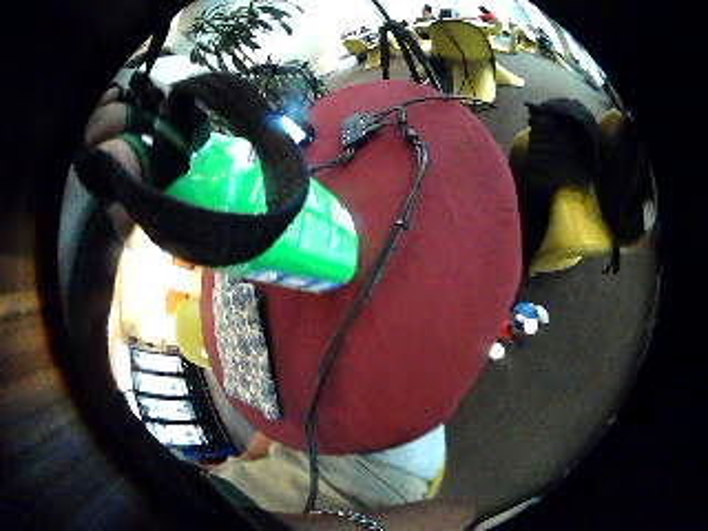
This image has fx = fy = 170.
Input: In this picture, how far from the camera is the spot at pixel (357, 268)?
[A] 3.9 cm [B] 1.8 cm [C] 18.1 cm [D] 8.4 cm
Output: [C]
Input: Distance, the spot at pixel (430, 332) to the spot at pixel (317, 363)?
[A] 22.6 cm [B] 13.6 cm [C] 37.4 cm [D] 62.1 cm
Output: [B]
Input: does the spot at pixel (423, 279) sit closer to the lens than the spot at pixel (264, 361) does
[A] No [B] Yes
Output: [B]
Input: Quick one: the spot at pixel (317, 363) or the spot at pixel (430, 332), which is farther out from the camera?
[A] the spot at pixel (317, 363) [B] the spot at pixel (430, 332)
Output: [A]
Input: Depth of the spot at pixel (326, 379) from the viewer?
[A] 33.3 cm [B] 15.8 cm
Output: [B]
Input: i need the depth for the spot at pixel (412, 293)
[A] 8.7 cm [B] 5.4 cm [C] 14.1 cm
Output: [C]
